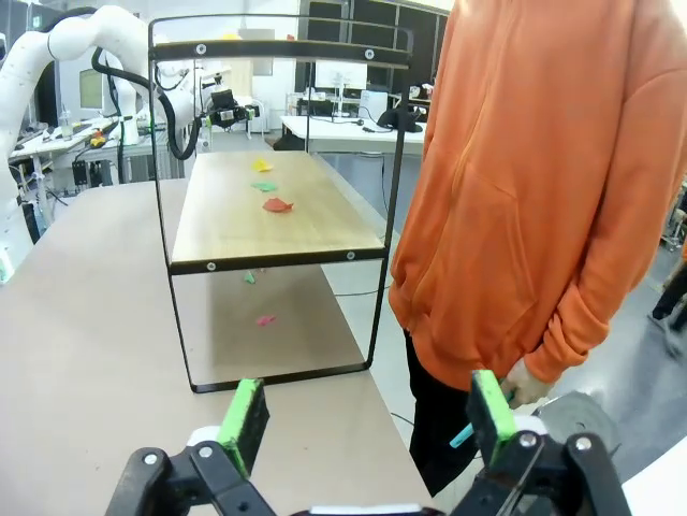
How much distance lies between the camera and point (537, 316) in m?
0.518

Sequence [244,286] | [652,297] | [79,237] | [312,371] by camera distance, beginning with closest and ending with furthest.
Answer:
1. [312,371]
2. [244,286]
3. [79,237]
4. [652,297]

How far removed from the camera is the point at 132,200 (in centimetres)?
86.8

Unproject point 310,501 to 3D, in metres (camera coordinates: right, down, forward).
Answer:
(-0.027, 0.205, 0.295)

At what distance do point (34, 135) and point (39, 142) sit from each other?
1.377 ft

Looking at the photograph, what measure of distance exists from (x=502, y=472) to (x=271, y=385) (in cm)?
36.2

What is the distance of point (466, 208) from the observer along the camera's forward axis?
53.7cm

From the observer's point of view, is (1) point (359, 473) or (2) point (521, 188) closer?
(1) point (359, 473)

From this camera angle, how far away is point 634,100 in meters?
0.336

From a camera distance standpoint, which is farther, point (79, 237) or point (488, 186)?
point (79, 237)

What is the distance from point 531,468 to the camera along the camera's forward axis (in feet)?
0.270

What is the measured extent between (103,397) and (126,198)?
67.4 cm

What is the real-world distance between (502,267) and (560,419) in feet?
2.378

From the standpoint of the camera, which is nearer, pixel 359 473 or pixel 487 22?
pixel 359 473

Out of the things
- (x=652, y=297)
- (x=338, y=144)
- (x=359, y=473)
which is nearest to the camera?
(x=359, y=473)

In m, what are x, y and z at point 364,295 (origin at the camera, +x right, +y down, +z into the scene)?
(0.122, 0.153, 2.059)

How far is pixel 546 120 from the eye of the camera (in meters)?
0.422

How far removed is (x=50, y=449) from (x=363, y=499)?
32.2 cm

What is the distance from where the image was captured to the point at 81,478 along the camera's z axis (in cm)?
27.1

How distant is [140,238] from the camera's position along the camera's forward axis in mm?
697

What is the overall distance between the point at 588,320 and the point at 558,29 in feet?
1.269

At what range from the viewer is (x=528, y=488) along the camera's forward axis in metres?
0.085

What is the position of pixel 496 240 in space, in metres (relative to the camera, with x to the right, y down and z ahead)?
(0.218, -0.037, 0.514)
